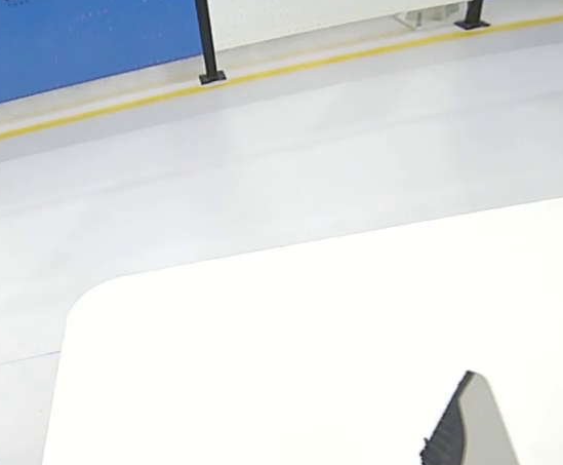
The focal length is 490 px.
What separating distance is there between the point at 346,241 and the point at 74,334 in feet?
0.82

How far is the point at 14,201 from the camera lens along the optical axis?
1.99 meters

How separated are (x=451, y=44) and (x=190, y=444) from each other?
2.92 metres

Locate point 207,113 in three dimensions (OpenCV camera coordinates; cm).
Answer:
(-35.2, -55.3, 247.7)

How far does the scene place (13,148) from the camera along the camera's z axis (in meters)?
2.42

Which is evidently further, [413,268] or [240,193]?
[240,193]

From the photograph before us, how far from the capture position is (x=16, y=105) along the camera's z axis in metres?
2.64

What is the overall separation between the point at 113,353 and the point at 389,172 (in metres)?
1.66

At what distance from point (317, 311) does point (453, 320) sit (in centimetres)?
9.7

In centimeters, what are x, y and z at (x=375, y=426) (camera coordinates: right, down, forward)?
(6.0, 11.8, 29.9)

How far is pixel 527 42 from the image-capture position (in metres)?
2.80

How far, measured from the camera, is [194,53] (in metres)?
2.68

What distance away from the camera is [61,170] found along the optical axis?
2174 millimetres

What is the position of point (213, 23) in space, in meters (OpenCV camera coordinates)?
(-0.338, -0.999, 2.631)

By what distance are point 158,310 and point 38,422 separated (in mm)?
950

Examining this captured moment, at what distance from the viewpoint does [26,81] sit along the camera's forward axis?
8.332 ft

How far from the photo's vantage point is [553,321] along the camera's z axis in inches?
14.48

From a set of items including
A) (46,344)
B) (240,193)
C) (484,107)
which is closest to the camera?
(46,344)

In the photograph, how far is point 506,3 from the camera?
3.12 meters

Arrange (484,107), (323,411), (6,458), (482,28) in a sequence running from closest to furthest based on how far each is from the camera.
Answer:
(323,411) < (6,458) < (484,107) < (482,28)

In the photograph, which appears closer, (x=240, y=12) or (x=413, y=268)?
(x=413, y=268)

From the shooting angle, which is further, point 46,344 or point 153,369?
point 46,344

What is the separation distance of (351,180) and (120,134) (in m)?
1.16
